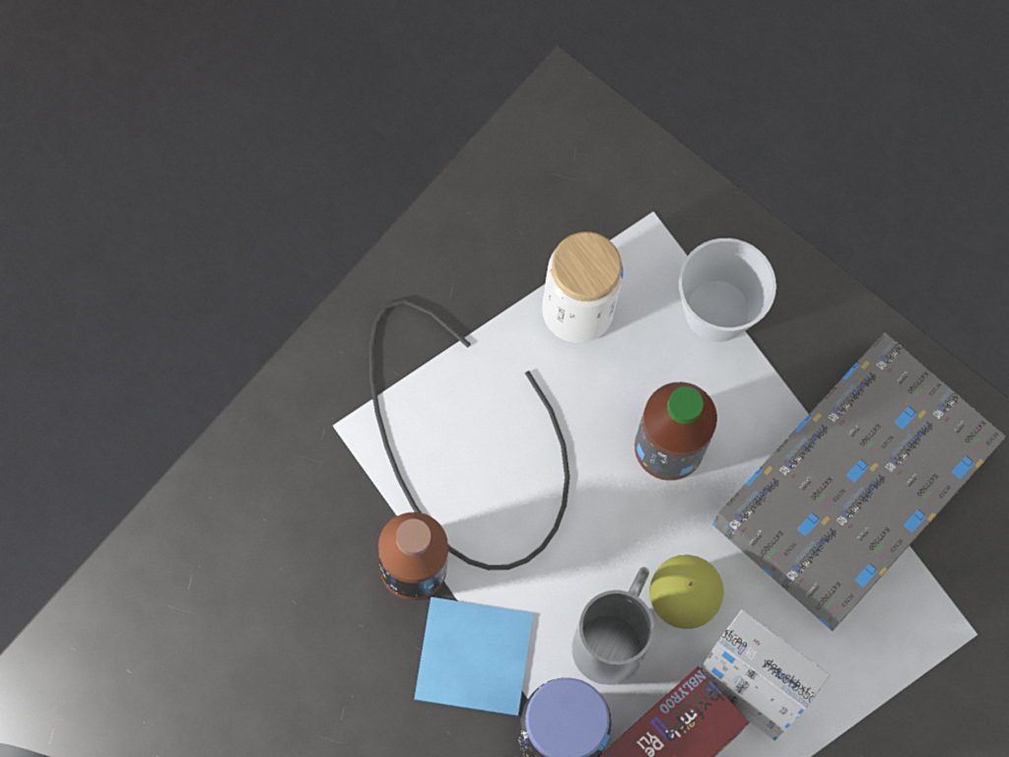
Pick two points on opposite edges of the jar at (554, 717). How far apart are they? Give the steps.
Physical size ~ 7.6 cm
Opposite edges: (521, 717), (610, 717)
Apparent size = 610 - 521 = 89 px
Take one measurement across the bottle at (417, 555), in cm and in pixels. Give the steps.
Physical size ~ 6.0 cm
Opposite edges: (379, 555), (447, 555)
Apparent size = 447 - 379 = 68 px
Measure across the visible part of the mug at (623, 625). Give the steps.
Physical size ~ 6.7 cm
Opposite edges: (583, 612), (653, 635)
Apparent size = sqrt((653 - 583)**2 + (635 - 612)**2) = 74 px
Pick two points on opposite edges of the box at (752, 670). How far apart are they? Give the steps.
Physical size ~ 9.1 cm
Opposite edges: (716, 643), (804, 709)
Apparent size = sqrt((804 - 716)**2 + (709 - 643)**2) = 110 px
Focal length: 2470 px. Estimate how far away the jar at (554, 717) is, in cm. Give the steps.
Depth = focal length * physical size / apparent size = 2470 * 7.6 / 89 = 210.9 cm
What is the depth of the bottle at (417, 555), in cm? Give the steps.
Depth = focal length * physical size / apparent size = 2470 * 6.0 / 68 = 217.9 cm
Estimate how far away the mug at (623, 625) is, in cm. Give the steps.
Depth = focal length * physical size / apparent size = 2470 * 6.7 / 74 = 223.6 cm
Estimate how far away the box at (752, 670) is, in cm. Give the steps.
Depth = focal length * physical size / apparent size = 2470 * 9.1 / 110 = 204.3 cm
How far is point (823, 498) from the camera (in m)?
2.247
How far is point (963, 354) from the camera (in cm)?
334.0
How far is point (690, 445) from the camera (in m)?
2.194
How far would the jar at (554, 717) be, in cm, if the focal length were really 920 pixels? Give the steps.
Depth = focal length * physical size / apparent size = 920 * 7.6 / 89 = 78.6 cm
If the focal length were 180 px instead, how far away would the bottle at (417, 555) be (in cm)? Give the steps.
Depth = focal length * physical size / apparent size = 180 * 6.0 / 68 = 15.9 cm
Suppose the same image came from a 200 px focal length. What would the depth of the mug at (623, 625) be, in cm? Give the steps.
Depth = focal length * physical size / apparent size = 200 * 6.7 / 74 = 18.1 cm
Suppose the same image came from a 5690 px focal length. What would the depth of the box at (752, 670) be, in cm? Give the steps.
Depth = focal length * physical size / apparent size = 5690 * 9.1 / 110 = 470.7 cm
